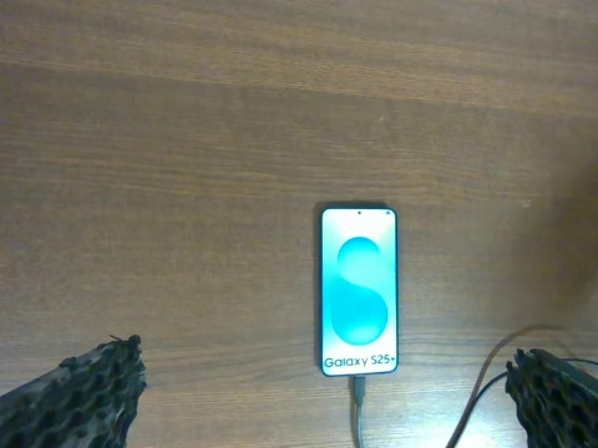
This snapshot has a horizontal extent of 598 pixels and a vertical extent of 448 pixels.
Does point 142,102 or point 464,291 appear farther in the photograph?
point 464,291

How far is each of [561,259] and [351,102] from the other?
287mm

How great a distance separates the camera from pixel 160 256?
371 mm

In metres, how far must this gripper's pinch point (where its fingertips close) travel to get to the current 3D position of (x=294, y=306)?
0.292

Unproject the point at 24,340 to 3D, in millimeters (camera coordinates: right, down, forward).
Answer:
(-227, 97, 354)

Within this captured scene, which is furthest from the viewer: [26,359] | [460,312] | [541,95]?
[541,95]

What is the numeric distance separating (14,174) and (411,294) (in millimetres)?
372

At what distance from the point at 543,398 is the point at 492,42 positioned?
17.75 inches

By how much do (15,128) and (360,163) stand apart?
0.304m

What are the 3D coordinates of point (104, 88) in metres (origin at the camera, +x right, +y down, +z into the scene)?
(-0.171, -0.120, 0.372)

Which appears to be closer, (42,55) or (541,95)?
(42,55)

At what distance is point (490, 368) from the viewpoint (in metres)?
0.405

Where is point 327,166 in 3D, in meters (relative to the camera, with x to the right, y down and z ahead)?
(0.028, -0.056, 0.394)

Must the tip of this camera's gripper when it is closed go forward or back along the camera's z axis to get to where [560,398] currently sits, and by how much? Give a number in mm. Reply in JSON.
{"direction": "back", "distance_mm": 22}

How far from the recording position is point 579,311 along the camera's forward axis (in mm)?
421

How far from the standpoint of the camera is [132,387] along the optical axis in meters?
0.091

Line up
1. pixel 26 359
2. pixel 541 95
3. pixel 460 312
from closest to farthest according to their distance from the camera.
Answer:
pixel 26 359 < pixel 460 312 < pixel 541 95

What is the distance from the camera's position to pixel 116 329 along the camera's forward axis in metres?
0.363

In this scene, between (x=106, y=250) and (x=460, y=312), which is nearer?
(x=106, y=250)

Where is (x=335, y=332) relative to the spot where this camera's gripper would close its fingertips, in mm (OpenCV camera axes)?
(27, 68, 283)

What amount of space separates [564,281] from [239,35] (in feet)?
1.403

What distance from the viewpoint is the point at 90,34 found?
373 mm

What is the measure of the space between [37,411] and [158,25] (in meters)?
0.388

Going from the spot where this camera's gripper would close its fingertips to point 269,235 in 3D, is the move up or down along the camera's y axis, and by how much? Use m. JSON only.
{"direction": "up", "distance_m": 0.023}

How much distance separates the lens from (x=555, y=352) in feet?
1.361

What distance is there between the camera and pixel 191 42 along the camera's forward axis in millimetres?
384

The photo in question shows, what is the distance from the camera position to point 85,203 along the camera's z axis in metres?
0.366
